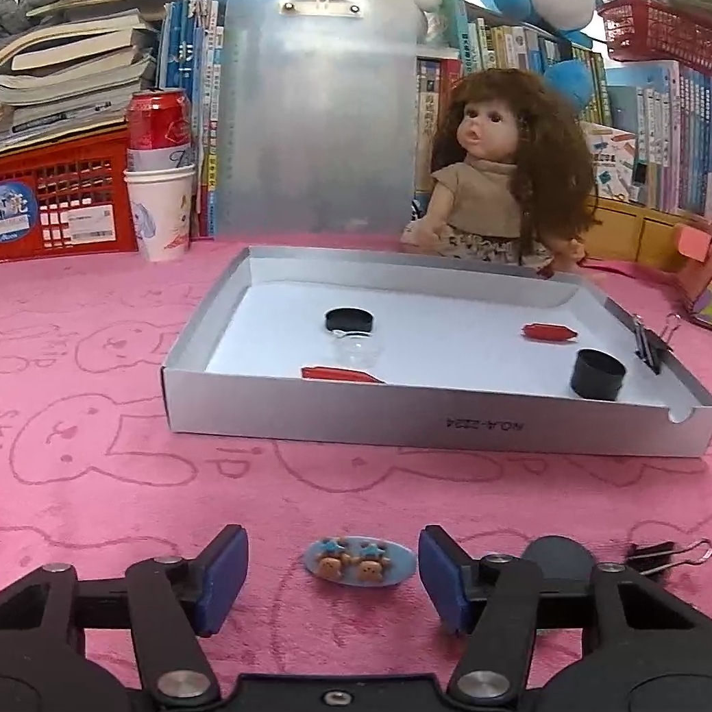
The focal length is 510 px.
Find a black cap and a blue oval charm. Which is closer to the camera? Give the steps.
Black cap: pixel (349, 319), depth ≈ 34.9 cm
Blue oval charm: pixel (359, 561), depth ≈ 16.7 cm
Comparison: 16.7 < 34.9
Closer: blue oval charm
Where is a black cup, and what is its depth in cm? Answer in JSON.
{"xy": [599, 373], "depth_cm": 27.4}
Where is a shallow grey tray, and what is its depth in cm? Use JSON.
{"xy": [441, 425], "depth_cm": 23.2}
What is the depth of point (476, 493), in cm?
21.7
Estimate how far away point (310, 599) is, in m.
0.167
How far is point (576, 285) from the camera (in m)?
0.413
